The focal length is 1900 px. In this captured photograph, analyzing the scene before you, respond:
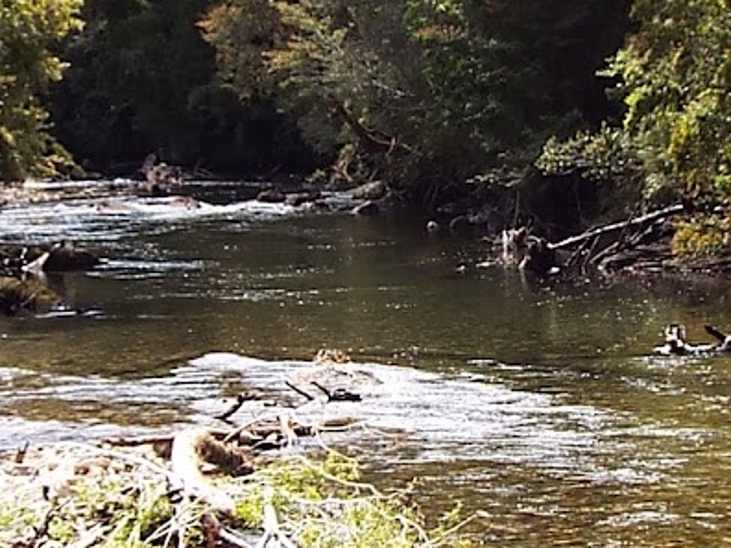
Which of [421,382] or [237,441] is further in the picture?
[421,382]

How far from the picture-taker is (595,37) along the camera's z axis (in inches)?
1598

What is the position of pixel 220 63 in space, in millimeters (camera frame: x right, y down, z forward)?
(-4261, -6229, 56612)

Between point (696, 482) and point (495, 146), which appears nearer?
point (696, 482)

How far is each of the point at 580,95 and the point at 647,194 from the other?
26.4 feet

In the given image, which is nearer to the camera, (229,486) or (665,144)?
(229,486)

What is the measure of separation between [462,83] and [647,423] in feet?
78.7

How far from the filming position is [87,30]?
6237 centimetres

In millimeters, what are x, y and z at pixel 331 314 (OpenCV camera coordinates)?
(-473, 572, 26907)

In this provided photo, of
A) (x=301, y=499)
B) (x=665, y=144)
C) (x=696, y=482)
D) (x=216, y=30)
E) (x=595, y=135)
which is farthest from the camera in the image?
(x=216, y=30)

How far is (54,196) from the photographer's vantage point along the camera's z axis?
167 feet

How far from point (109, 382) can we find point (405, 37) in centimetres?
2508

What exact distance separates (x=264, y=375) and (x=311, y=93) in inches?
1120

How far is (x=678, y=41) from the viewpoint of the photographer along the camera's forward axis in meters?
28.8

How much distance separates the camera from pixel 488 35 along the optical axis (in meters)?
40.0

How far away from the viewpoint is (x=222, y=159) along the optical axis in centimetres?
6370

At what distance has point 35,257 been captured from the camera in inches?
1337

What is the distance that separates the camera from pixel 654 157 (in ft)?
103

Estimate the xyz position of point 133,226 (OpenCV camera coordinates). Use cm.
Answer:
(-517, -108, 4303)

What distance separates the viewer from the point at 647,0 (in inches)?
1160

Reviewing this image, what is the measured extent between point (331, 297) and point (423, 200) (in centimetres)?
1887

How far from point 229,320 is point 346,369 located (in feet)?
19.4

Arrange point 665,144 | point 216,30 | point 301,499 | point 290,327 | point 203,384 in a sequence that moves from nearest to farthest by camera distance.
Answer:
point 301,499 → point 203,384 → point 290,327 → point 665,144 → point 216,30
